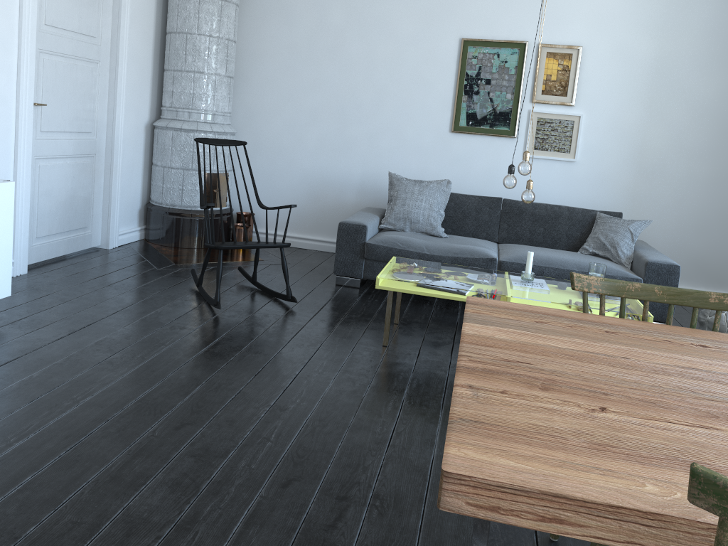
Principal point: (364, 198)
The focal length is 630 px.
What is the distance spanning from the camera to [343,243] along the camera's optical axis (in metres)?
4.61

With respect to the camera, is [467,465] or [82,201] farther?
[82,201]

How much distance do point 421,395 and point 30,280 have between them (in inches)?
107

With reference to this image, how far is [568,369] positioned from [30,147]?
3841mm

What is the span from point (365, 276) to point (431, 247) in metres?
0.53

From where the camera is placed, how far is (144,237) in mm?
5623

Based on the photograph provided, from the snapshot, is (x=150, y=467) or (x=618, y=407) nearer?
(x=618, y=407)

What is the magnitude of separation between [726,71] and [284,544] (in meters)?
4.97

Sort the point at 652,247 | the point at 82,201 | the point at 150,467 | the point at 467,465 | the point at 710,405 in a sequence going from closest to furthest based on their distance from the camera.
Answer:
the point at 467,465 → the point at 710,405 → the point at 150,467 → the point at 82,201 → the point at 652,247

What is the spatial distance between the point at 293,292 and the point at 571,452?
348 centimetres

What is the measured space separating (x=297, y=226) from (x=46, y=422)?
367 centimetres

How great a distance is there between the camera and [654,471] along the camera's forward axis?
0.95 meters

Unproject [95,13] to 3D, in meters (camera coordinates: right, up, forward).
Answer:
(-2.01, 1.38, 4.70)

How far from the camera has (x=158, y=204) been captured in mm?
5429

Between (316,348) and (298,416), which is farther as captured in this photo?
(316,348)

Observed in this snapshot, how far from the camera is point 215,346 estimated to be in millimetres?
3214

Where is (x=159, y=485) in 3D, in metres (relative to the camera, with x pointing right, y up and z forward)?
(-0.65, -0.91, 1.99)

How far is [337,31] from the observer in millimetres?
5642

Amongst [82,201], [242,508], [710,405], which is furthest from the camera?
[82,201]

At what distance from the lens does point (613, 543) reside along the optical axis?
0.85 metres

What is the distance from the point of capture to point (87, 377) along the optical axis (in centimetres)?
271

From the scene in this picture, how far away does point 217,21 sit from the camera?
5306 mm

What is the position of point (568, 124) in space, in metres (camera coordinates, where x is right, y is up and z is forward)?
(1.74, 0.63, 5.32)
